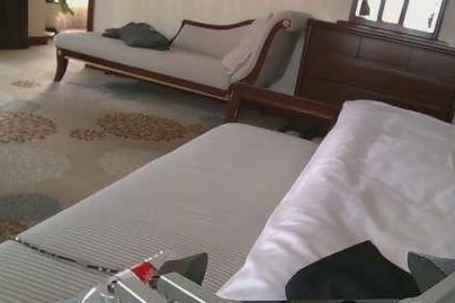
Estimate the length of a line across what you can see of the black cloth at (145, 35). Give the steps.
Physical span: about 51.9 cm
Edges: (106, 30), (167, 38)
Span in pixels = sqrt((167 - 106)^2 + (38 - 30)^2) = 62 px
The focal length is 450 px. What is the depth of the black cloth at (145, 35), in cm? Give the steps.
Distance from the camera = focal length * physical span / span in pixels = 450 * 51.9 / 62 = 376.7 cm
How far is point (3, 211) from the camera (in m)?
1.663
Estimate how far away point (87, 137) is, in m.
2.512
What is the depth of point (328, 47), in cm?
319.6
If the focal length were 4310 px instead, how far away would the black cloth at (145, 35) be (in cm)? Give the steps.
Distance from the camera = focal length * physical span / span in pixels = 4310 * 51.9 / 62 = 3607.9 cm
